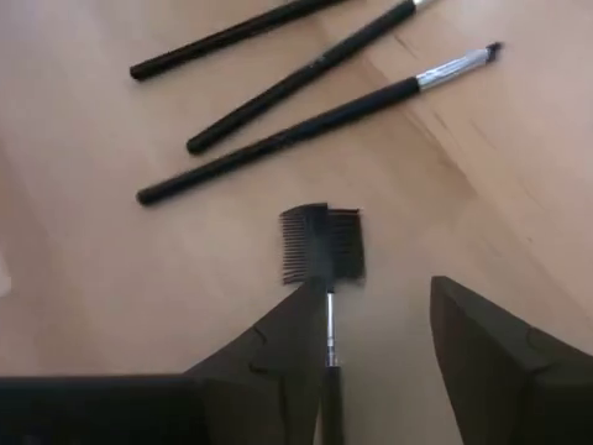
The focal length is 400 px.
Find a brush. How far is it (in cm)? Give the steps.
Location: (405, 88)
Edge pixels: (138, 199), (498, 51)
Apparent span = sqrt((498 - 138)**2 + (199 - 51)**2) = 389 px
Actual span ~ 14.2 cm
Depth = focal length * actual span / apparent span = 400 * 14.2 / 389 = 14.6 cm
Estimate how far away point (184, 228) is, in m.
0.130
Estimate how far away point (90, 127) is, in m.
0.145
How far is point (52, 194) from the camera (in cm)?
13.5
